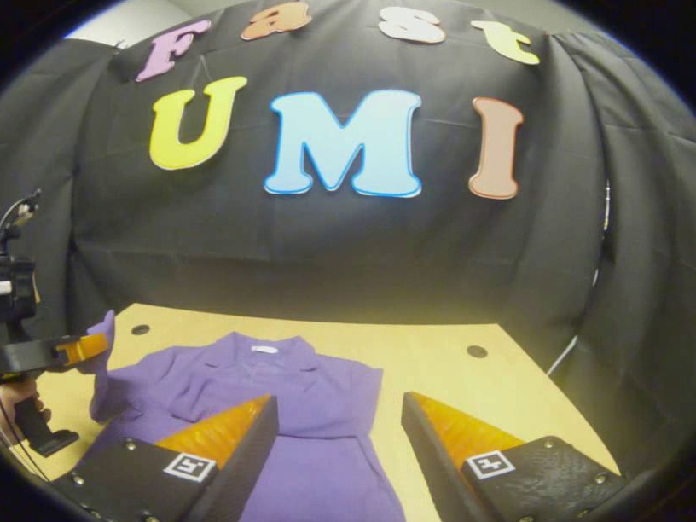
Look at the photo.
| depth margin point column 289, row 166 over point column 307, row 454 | 304 mm |
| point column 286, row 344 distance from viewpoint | 530 mm |
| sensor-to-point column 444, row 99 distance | 498 mm |
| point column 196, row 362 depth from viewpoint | 439 mm |
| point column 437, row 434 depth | 89 mm |
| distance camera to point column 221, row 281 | 649 mm |
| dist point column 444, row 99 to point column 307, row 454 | 794 mm |
